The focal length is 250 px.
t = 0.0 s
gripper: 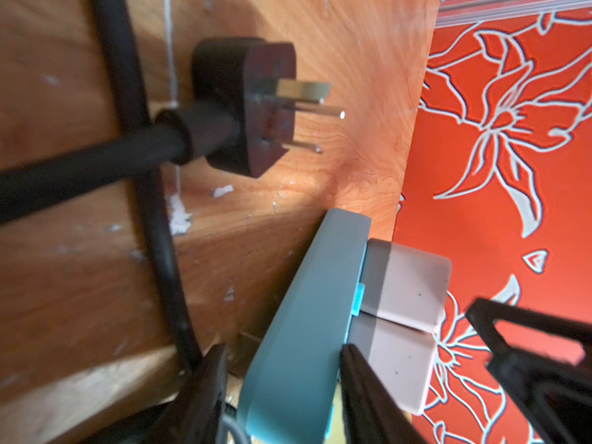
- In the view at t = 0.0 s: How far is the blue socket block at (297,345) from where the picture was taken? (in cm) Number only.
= 9.4
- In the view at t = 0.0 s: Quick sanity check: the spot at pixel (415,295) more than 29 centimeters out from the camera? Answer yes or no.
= no
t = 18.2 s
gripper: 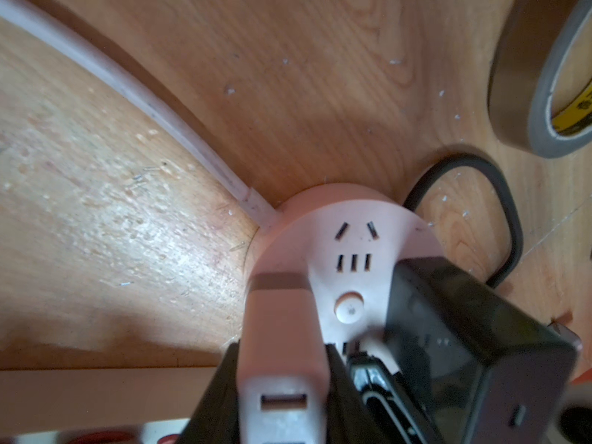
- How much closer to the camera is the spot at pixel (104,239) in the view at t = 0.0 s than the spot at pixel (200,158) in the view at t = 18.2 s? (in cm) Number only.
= 4.5
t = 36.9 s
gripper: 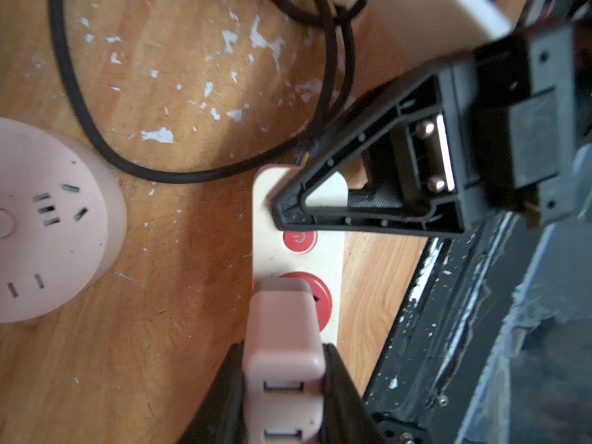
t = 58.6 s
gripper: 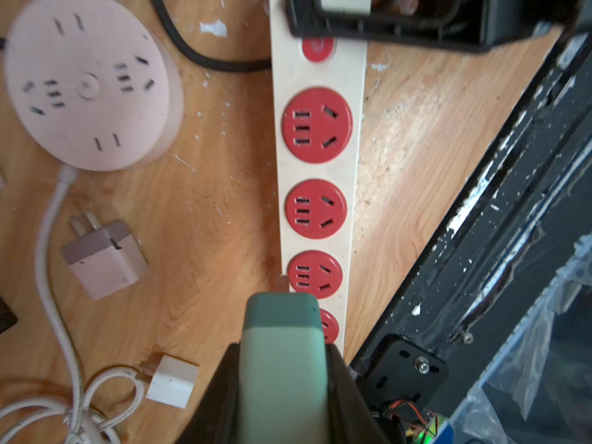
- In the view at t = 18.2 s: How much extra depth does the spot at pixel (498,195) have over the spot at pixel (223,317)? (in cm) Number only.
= 2.7
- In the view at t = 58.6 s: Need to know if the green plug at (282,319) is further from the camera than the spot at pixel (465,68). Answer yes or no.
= no
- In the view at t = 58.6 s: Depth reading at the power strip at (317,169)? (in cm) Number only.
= 14.3
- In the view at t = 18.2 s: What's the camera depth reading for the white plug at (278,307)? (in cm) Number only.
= 8.6
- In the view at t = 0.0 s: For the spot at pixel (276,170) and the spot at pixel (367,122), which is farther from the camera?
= spot at pixel (367,122)
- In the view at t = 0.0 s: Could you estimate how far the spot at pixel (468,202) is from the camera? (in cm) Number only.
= 56.4
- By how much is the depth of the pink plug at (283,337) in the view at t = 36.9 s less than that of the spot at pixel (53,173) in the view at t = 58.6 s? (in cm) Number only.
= 10.2
